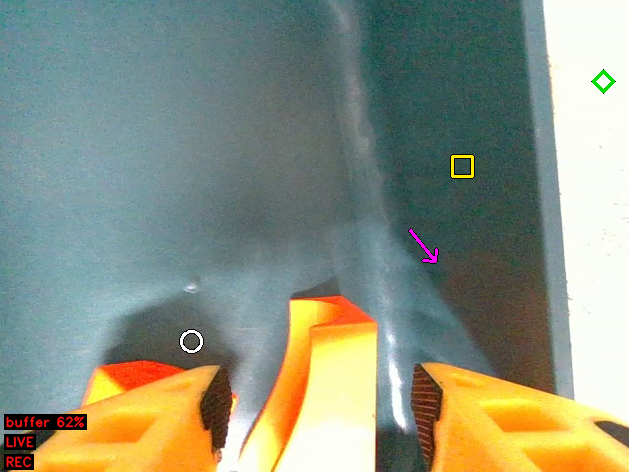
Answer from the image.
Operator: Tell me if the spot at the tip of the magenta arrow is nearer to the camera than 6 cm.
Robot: no
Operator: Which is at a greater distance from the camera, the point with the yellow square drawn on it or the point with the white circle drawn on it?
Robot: the point with the white circle drawn on it
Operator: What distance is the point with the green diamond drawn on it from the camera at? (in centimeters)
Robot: 16.2 cm
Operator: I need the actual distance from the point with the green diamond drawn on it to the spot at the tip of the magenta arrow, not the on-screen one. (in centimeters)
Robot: 12.2 cm
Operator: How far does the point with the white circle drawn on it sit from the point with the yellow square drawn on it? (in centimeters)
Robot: 9.9 cm
